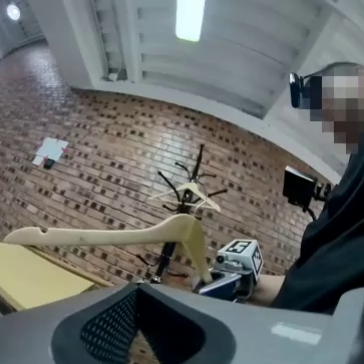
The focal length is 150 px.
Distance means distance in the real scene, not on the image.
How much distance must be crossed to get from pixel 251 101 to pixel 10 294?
2.40 metres

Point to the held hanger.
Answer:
[115, 236]

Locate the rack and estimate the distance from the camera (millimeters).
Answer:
(194,178), 894 millimeters

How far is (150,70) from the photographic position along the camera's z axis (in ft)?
5.43

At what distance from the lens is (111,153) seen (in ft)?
3.78

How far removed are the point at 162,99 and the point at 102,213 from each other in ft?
4.16

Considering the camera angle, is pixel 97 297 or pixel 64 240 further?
pixel 64 240

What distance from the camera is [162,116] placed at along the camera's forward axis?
141.0 centimetres

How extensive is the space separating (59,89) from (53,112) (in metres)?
0.48

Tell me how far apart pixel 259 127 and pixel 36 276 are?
7.054 ft

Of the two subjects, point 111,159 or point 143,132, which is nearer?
point 111,159

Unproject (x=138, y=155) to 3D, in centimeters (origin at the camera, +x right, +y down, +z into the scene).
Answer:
(-33.6, -22.5, 119.1)

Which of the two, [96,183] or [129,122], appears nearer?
[96,183]

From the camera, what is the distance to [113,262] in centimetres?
83.2

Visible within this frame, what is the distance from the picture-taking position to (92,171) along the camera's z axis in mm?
1060

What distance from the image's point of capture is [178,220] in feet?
0.78

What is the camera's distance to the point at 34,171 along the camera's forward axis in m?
0.94

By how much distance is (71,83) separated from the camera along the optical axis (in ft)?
4.64

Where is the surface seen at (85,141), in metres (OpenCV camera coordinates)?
(-0.817, -0.389, 1.158)
